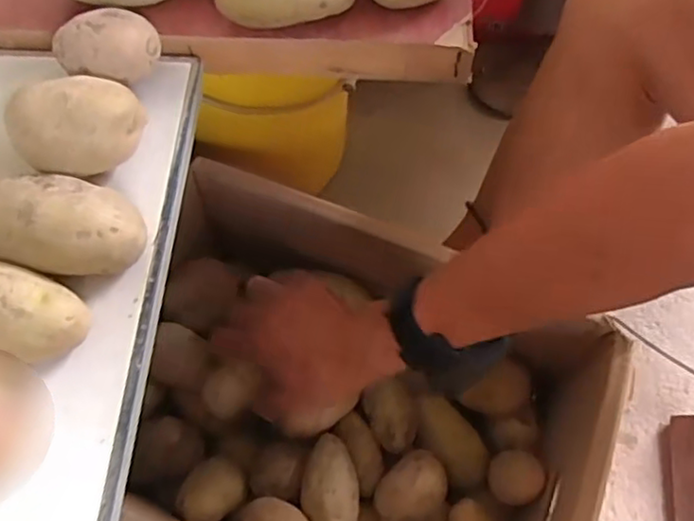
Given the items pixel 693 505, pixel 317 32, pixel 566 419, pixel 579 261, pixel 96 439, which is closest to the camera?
pixel 96 439

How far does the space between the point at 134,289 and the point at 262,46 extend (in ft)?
0.59

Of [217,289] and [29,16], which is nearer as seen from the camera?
[29,16]

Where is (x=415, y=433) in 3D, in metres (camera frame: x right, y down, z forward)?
(0.063, 0.157, 0.608)

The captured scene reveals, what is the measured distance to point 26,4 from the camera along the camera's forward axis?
0.42 meters

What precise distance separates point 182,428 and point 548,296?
14.19 inches

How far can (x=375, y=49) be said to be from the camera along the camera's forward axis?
0.42m

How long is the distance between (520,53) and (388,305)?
566 millimetres

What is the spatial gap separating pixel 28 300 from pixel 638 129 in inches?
15.83

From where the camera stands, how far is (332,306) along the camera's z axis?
50.4cm

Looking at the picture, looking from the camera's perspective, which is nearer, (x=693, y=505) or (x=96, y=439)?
(x=96, y=439)

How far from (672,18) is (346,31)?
20.9 cm

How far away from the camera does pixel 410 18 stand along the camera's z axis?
0.42 metres

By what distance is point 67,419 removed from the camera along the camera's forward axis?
341mm

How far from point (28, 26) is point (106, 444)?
0.918 ft

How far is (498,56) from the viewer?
3.254 ft

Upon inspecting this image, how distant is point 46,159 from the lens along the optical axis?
1.164 ft

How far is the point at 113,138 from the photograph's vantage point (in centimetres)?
35.9

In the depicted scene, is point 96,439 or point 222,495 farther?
point 222,495

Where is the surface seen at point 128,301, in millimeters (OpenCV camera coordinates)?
(-120, 22, 360)

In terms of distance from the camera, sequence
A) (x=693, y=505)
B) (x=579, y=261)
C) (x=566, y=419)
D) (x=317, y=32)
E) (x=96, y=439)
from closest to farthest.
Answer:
1. (x=96, y=439)
2. (x=579, y=261)
3. (x=317, y=32)
4. (x=566, y=419)
5. (x=693, y=505)

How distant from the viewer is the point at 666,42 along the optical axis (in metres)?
0.41

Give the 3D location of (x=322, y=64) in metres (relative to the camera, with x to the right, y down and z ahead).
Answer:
(-0.017, -0.136, 0.437)
